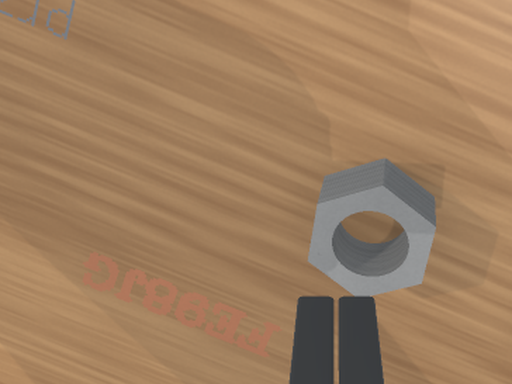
| the nut sideways correction (centimeters; use signs: + is right) | 0.7 |
| the nut approach-axis distance ahead of gripper (centimeters) | 4.4 |
| Image-frame vertical shift to point the jaws at the spot at pixel column 397, row 154 | up |
| the spot at pixel column 221, row 260 left-right relation to gripper | left |
| the spot at pixel column 397, row 154 lateral offset from jaws (centimeters; use signs: + is right) | 1.4 |
| viewer distance to the spot at pixel column 221, row 260 (centimeters) | 17.4 |
